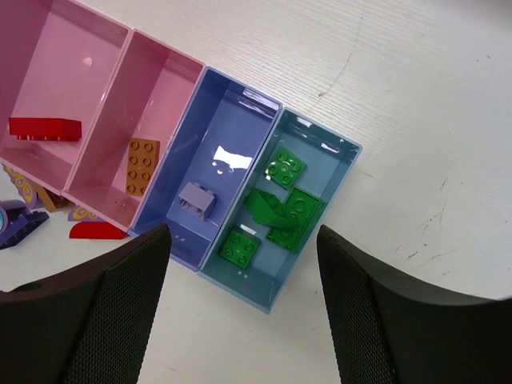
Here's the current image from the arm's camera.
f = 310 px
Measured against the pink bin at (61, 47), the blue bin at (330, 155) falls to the right in the image.
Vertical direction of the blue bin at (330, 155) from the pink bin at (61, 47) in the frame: down
